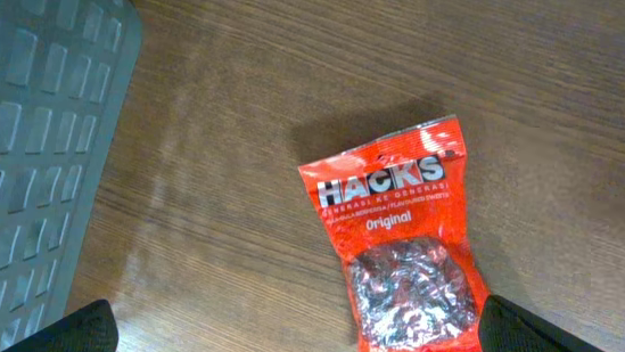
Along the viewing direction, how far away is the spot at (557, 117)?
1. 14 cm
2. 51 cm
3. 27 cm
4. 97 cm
3

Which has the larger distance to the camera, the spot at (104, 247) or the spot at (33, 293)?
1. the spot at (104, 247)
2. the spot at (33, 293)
1

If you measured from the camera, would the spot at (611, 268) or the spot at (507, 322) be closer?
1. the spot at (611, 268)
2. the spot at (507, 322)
2

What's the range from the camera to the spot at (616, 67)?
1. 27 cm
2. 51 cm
1

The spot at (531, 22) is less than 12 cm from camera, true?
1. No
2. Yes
1

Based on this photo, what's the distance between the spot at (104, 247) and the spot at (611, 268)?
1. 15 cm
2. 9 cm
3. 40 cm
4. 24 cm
3

